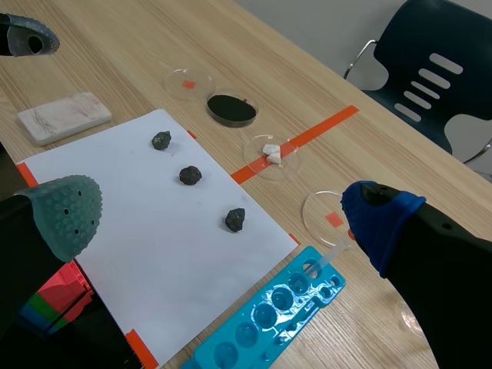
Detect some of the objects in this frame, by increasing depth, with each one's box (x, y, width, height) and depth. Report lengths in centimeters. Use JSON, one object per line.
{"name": "clear petri dish", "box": [395, 297, 30, 43], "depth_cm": 35.1}
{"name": "white paper sheet", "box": [25, 110, 272, 255], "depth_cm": 35.2}
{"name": "dark rock", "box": [225, 208, 20, 24], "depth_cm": 36.7}
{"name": "dark rock", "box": [179, 166, 23, 19], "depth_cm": 39.1}
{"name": "dark rock", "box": [151, 131, 20, 19], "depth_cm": 41.6}
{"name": "clear petri dish", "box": [302, 191, 52, 57], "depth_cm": 41.7}
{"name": "white stone piece", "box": [267, 152, 14, 13], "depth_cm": 44.9}
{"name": "clear petri dish", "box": [243, 135, 57, 46], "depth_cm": 45.6}
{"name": "white stone piece", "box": [262, 145, 19, 10], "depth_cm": 45.7}
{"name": "dish of black powder", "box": [207, 95, 50, 30], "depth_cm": 50.1}
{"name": "clear petri dish", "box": [206, 88, 53, 40], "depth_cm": 50.7}
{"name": "clear petri dish", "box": [165, 68, 51, 34], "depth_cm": 52.8}
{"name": "black chair", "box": [344, 0, 148, 154], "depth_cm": 99.2}

